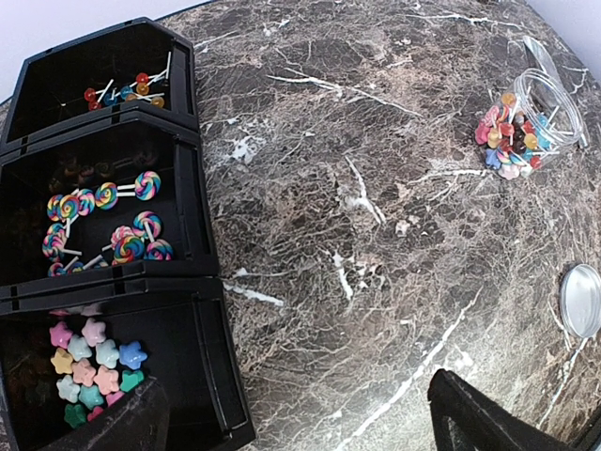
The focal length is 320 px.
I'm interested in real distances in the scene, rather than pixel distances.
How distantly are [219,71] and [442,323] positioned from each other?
33.3cm

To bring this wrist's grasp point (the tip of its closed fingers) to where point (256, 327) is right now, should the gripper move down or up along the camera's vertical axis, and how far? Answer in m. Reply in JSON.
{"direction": "down", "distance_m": 0.025}

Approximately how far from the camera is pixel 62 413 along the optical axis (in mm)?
194

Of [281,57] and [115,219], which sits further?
[281,57]

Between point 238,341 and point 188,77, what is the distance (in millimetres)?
238

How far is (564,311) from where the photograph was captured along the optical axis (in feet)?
0.854

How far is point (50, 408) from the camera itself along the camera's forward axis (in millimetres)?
188

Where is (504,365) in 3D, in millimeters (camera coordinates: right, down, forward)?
(203, 132, 243)

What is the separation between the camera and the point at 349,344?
0.244 meters

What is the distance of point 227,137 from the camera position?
0.291m

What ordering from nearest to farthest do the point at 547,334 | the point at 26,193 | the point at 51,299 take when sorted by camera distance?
the point at 51,299, the point at 26,193, the point at 547,334

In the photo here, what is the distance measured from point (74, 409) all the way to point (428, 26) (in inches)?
23.55

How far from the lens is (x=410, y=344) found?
24.6 cm

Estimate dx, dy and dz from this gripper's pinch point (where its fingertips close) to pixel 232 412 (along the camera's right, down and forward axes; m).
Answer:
(-0.042, 0.069, 0.096)

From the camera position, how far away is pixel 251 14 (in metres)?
0.348

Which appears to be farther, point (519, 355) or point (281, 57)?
point (281, 57)

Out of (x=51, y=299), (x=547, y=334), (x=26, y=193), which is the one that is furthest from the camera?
(x=547, y=334)

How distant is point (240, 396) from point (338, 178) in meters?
0.197

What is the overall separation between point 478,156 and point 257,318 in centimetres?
28.0

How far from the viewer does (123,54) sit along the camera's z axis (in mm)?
262

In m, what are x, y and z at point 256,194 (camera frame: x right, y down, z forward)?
(-0.031, -0.028, 0.276)

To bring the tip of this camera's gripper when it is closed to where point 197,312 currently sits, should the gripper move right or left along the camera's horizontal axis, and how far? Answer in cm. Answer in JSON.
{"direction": "left", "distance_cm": 6.5}

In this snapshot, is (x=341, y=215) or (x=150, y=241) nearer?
(x=150, y=241)

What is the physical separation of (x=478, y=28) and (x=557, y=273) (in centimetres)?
38.2

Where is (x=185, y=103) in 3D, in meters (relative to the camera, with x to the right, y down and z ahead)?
(-0.093, -0.107, 0.257)

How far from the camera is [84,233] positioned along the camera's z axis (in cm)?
25.1

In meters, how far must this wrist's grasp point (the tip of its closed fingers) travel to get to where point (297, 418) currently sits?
0.163
